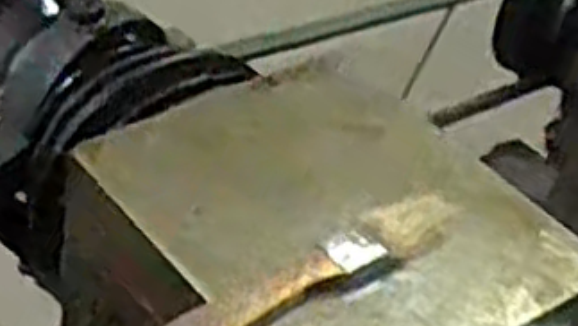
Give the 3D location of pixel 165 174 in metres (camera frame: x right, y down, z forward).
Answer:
(-0.050, 0.005, 0.471)

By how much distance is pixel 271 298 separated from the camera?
436mm

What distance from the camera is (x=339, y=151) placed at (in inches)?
20.21

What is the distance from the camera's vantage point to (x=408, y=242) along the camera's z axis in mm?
465

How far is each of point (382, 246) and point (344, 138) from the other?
0.070 meters

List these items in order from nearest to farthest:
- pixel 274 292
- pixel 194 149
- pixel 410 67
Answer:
pixel 274 292
pixel 194 149
pixel 410 67

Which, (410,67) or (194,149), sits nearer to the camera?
(194,149)

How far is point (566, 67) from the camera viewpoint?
817 mm

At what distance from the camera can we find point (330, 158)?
51.0 cm

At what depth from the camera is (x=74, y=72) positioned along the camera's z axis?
58.5cm

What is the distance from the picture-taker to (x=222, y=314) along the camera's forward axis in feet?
1.385

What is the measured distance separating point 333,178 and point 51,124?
6.53 inches

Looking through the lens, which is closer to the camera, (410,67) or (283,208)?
(283,208)

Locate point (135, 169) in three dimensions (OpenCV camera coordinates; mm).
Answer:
(-62, 2, 468)

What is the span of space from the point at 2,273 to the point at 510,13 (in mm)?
403

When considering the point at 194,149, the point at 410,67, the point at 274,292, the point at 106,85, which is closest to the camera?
the point at 274,292

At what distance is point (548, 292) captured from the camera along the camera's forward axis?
469 mm

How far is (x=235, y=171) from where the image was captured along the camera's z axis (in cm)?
48.5

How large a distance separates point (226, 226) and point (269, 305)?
0.181 feet

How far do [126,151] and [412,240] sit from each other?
12.0 centimetres

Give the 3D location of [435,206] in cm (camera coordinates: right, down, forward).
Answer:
(5.8, 1.8, 47.7)
